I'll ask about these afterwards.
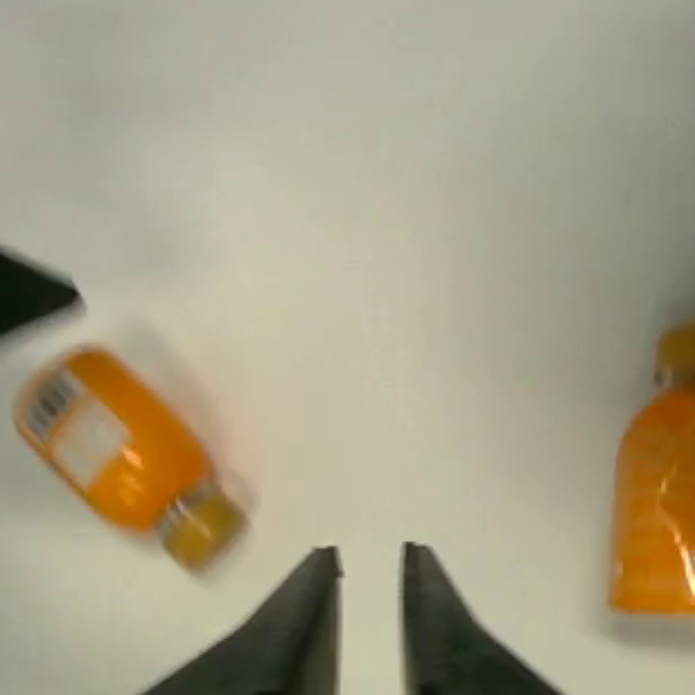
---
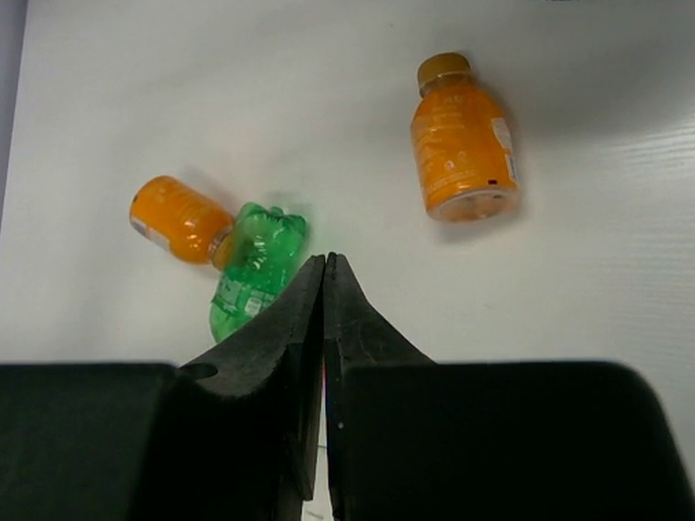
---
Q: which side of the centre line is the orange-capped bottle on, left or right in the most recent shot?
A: right
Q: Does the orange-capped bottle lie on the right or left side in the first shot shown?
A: left
